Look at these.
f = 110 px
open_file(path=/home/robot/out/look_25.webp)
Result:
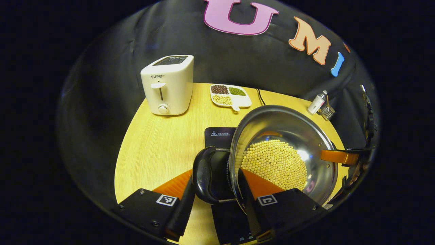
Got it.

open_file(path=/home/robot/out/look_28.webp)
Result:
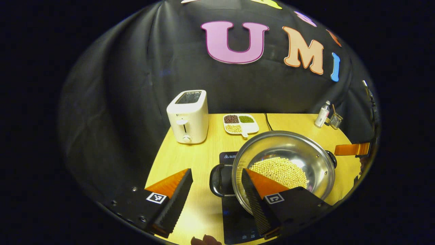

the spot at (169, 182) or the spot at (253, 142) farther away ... spot at (253, 142)
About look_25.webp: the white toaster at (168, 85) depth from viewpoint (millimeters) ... 225
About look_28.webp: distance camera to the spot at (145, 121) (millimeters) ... 531
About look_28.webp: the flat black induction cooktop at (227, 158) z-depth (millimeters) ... 290
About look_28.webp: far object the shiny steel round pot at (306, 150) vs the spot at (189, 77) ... spot at (189, 77)
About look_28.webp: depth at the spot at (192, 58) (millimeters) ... 401
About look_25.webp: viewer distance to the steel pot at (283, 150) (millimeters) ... 209
